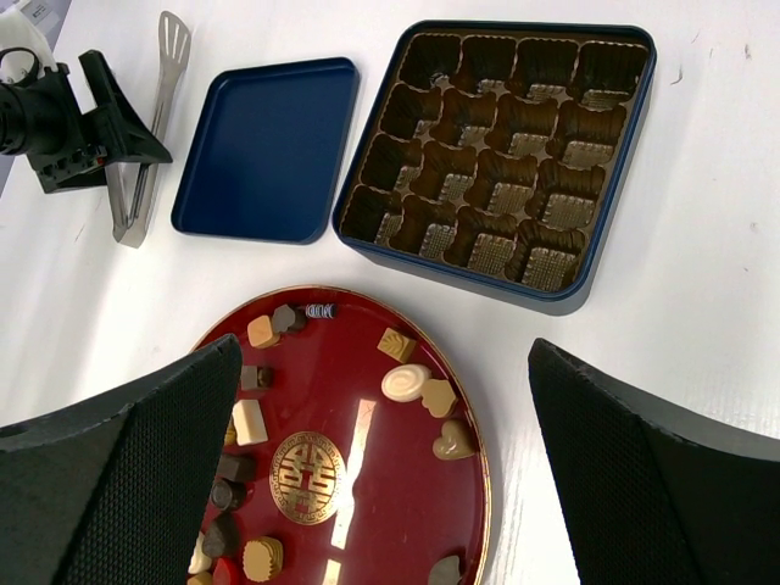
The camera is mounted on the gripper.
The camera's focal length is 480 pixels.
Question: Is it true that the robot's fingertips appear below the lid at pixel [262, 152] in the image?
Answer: yes

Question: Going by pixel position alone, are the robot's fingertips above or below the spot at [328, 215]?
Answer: below

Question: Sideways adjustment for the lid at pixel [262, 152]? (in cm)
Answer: 12.9 cm to the left

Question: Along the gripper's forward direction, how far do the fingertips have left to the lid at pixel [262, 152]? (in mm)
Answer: 333 mm

